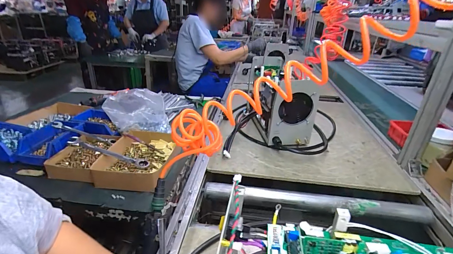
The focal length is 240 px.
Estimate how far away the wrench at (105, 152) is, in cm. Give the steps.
Edge pixels: (71, 140), (148, 165)
Actual size across the line of sight ≈ 21.7 cm
Apparent size = √((148 - 71)² + (165 - 140)²) = 81 px
Depth = focal length × actual size / apparent size = 240 × 21.7 / 81 = 64.3 cm
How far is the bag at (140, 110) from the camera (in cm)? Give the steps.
Edge pixels: (101, 108), (165, 110)
Actual size across the line of sight ≈ 20.1 cm
Apparent size = √((165 - 101)² + (110 - 108)²) = 64 px
Depth = focal length × actual size / apparent size = 240 × 20.1 / 64 = 75.4 cm
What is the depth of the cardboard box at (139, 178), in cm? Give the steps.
Edge pixels: (94, 185), (180, 149)
Actual size across the line of sight ≈ 26.0 cm
Apparent size = √((180 - 94)² + (185 - 149)²) = 93 px
Depth = focal length × actual size / apparent size = 240 × 26.0 / 93 = 67.1 cm
